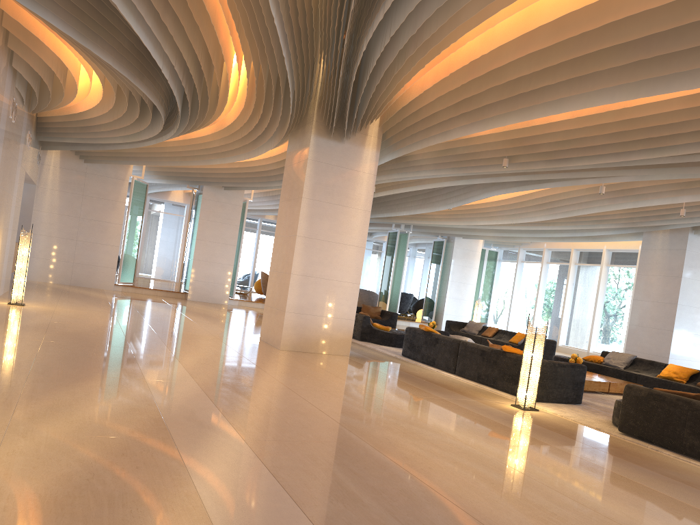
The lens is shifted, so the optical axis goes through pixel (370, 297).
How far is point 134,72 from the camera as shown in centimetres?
813

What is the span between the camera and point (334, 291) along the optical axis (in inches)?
401

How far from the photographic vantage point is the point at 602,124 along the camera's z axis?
8.26m

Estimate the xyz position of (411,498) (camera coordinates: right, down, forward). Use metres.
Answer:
(0.25, 1.22, 3.69)

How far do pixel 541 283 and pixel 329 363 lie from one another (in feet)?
46.7

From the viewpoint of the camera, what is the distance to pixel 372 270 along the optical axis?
29595 mm

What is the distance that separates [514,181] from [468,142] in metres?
1.99

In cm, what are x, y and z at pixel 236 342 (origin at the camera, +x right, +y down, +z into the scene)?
(-222, 74, 1004)

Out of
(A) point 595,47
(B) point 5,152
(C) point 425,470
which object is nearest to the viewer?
(C) point 425,470

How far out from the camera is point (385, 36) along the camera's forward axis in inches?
237

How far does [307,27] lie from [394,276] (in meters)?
15.9

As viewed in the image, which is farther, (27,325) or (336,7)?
(27,325)

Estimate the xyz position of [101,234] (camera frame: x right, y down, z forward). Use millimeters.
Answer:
(-7810, -1817, 17569)

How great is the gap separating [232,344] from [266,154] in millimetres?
6404

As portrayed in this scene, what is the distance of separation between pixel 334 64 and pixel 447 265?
1555 cm

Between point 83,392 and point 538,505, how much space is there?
375cm

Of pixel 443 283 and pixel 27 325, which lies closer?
pixel 27 325

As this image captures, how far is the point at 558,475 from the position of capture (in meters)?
4.72

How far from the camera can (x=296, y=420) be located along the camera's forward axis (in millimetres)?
5250

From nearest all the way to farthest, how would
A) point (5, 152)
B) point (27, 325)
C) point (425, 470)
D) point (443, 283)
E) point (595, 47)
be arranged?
1. point (425, 470)
2. point (595, 47)
3. point (27, 325)
4. point (5, 152)
5. point (443, 283)

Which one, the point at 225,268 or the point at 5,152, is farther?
the point at 225,268

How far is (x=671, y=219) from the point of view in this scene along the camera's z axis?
12793mm

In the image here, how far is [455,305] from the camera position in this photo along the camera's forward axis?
74.4 feet
